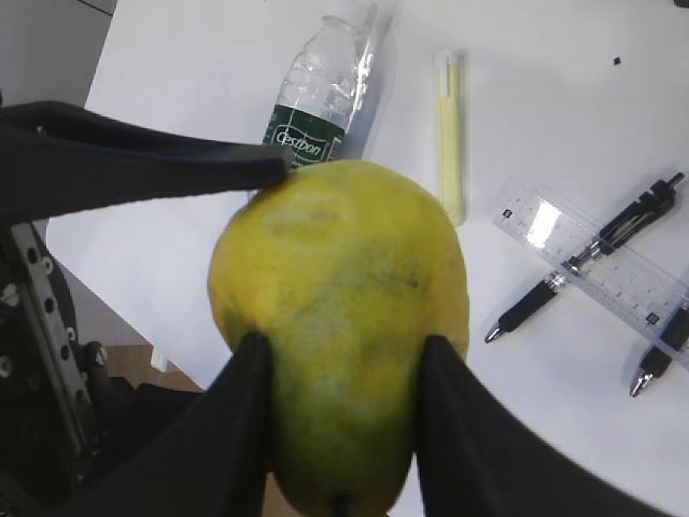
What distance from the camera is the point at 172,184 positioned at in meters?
0.126

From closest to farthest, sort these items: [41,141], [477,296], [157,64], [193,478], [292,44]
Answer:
[193,478] < [41,141] < [477,296] < [292,44] < [157,64]

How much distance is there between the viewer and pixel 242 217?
0.127 metres

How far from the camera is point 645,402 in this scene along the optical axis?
0.291 m

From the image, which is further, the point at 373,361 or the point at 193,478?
the point at 373,361

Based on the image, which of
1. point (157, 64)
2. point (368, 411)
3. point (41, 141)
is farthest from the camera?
point (157, 64)

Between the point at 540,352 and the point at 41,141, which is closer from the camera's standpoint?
the point at 41,141

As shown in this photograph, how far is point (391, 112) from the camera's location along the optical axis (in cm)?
41.8

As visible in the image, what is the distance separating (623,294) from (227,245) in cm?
25.2

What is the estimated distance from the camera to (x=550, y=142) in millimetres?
340

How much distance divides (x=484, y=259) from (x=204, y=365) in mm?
301

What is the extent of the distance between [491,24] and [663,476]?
299mm

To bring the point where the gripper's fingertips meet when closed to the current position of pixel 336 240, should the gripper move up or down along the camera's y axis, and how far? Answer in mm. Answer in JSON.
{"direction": "up", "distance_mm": 25}

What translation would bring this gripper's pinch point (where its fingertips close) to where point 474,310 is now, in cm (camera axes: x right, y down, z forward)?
(8.7, 2.3, 23.4)

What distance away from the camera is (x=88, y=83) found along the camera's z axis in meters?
0.827

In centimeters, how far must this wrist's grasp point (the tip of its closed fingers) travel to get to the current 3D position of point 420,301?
2.5

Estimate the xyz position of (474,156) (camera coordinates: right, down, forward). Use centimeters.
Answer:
(8.9, -5.7, 37.0)

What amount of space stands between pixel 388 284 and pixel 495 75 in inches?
12.03

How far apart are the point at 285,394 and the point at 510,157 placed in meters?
0.295

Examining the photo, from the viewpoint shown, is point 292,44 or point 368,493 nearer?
point 368,493

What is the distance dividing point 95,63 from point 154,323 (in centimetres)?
46.8

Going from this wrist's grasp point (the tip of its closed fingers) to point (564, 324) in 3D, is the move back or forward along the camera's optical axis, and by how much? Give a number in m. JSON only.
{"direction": "forward", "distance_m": 0.199}

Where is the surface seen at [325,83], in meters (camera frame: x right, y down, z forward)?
(-0.016, -0.119, 0.408)

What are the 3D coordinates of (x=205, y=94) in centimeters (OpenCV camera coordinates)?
(-15.1, -15.4, 56.8)

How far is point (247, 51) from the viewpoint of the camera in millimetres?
533

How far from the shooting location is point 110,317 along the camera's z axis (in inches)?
42.28

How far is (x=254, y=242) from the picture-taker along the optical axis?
11.5cm
